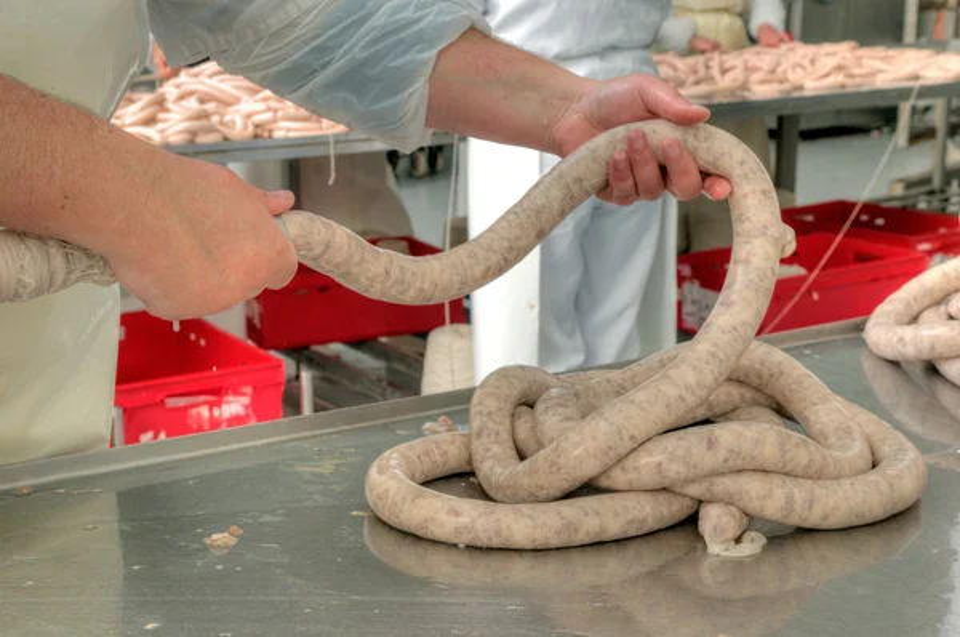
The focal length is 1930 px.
<question>What's the distance to the plastic crate at pixel (821, 300) from the camera position, in cm? Number only.</question>
<answer>430</answer>
<question>Give the true size of the plastic crate at pixel (821, 300) along its longest axis. (Unit: cm) Number only.</question>
<answer>55</answer>
